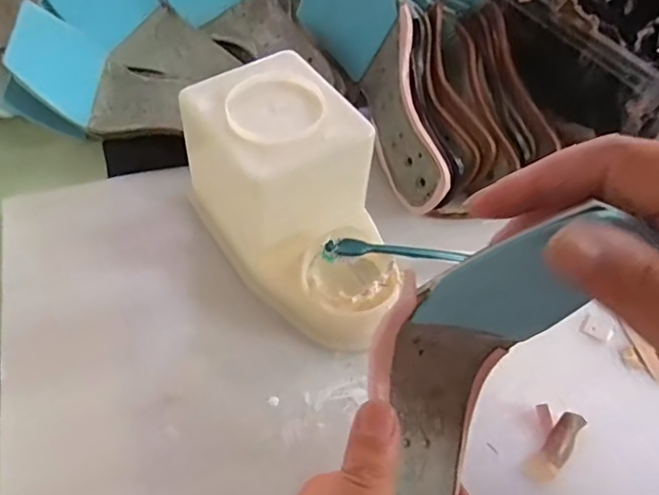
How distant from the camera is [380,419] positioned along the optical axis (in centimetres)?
21.1

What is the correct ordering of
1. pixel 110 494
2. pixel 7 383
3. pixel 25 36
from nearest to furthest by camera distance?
pixel 110 494, pixel 7 383, pixel 25 36

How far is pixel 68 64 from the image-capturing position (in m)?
0.491

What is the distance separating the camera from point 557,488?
1.102 ft

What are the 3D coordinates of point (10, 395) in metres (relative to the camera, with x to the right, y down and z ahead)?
(-0.221, 0.102, 0.340)

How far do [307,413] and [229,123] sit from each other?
19.9cm

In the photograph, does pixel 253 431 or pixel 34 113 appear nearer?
pixel 253 431

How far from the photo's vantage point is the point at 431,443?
239mm

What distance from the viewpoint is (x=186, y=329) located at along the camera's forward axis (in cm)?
38.8

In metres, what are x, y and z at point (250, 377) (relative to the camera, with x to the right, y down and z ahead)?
(-0.057, 0.093, 0.368)

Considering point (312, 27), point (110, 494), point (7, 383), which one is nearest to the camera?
point (110, 494)

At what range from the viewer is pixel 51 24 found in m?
0.482

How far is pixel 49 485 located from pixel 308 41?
1.388 feet

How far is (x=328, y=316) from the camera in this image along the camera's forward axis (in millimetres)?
367

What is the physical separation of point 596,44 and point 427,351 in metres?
0.343

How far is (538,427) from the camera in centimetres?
35.5

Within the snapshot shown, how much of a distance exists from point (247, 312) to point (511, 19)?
1.270 feet

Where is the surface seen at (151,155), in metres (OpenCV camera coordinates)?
(-0.163, -0.081, 0.484)

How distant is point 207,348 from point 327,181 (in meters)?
0.146

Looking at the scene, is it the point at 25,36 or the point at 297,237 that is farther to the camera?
the point at 25,36

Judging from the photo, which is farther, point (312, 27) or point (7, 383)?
point (312, 27)

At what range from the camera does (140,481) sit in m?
0.318

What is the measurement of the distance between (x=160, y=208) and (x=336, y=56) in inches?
8.99
